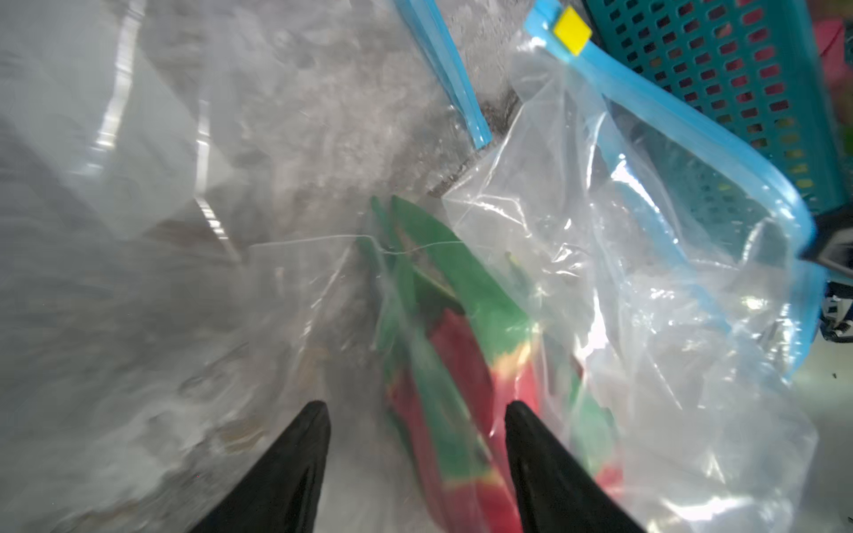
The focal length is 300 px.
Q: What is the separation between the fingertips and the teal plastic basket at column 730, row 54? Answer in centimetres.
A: 27.6 cm
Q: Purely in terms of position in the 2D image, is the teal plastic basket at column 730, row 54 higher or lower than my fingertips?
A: higher
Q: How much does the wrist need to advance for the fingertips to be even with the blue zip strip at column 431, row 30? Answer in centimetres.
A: 14.4 cm
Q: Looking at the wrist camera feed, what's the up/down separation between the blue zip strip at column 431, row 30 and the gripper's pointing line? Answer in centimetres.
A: up 11.7 cm
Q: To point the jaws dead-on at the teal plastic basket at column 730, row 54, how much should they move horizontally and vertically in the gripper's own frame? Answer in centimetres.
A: right 19.8 cm, then up 10.7 cm
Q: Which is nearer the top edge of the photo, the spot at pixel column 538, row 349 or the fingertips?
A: the spot at pixel column 538, row 349
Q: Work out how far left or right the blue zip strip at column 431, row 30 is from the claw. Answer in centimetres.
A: right 0.6 cm
